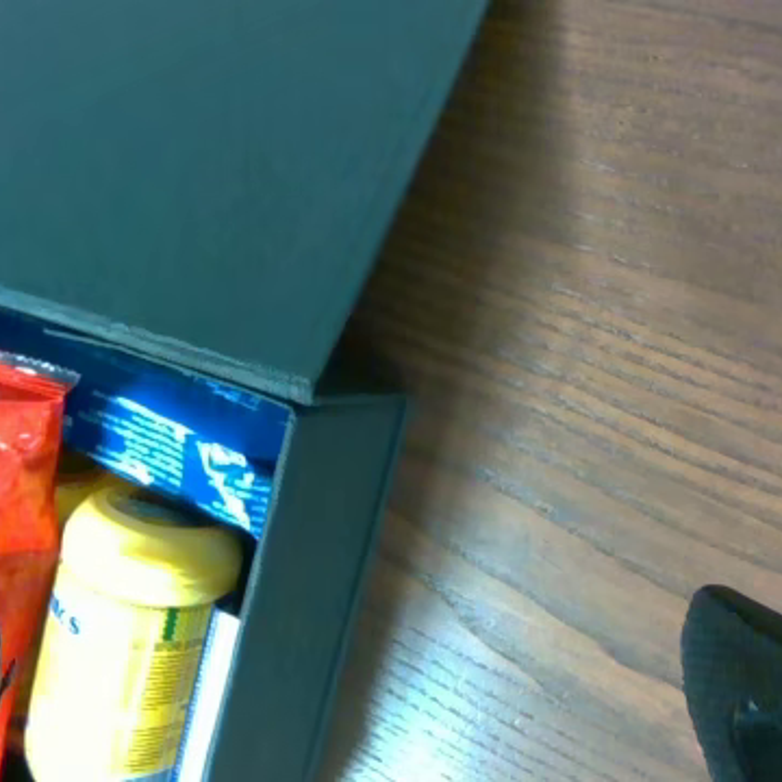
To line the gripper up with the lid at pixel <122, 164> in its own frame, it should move 5.9 centimetres to the left and 4.6 centimetres up.
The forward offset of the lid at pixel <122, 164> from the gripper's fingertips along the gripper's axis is 13.3 centimetres.
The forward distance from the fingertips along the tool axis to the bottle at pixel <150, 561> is 9.6 centimetres.
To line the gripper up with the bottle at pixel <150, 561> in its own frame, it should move 5.4 centimetres to the left and 6.2 centimetres down.
